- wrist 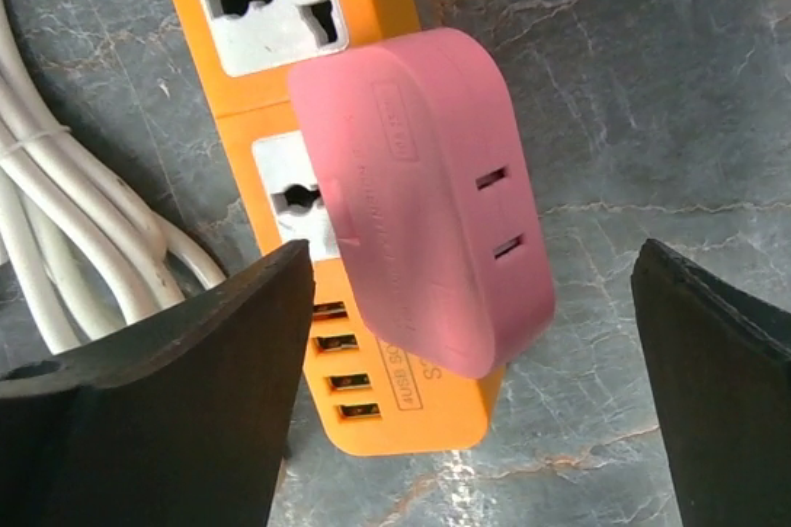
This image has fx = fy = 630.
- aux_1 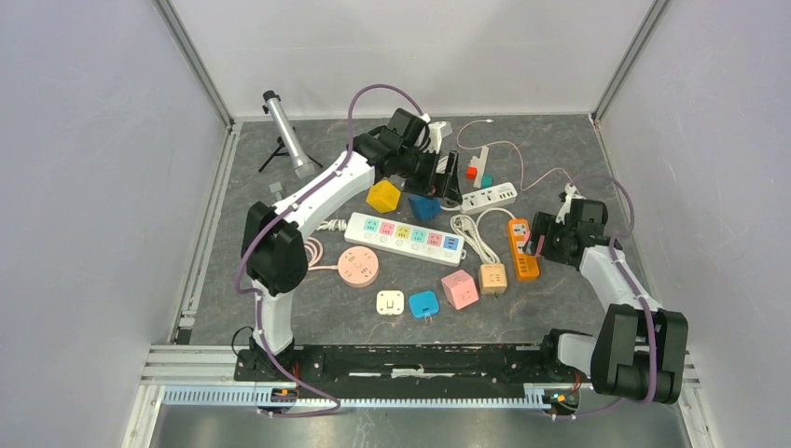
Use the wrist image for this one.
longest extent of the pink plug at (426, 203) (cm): 6.9
